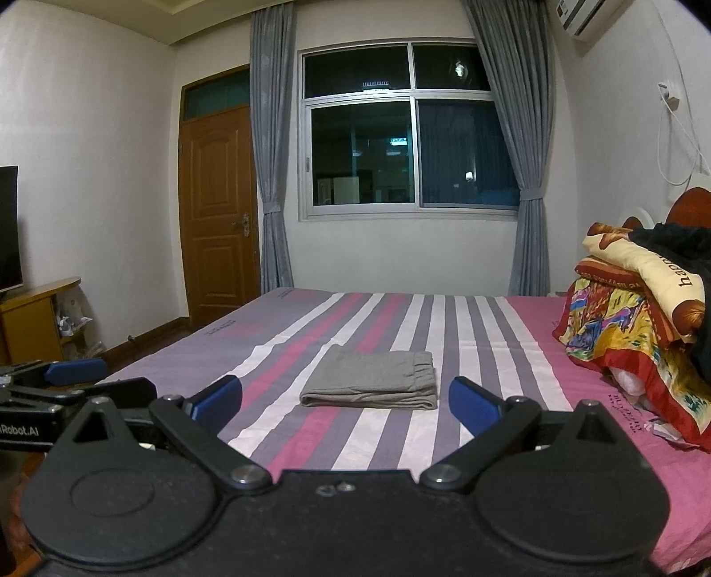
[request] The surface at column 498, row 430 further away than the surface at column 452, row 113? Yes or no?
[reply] no
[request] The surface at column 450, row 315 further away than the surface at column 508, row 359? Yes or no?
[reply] yes
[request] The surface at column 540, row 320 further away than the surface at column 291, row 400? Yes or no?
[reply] yes
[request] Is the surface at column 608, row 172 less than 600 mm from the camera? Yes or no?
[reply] no
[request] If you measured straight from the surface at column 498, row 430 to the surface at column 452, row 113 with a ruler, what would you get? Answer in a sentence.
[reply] From the surface at column 498, row 430 to the surface at column 452, row 113 it is 2508 mm.
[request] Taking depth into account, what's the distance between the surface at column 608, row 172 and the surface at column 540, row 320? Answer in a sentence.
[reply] The surface at column 608, row 172 and the surface at column 540, row 320 are 1176 mm apart.
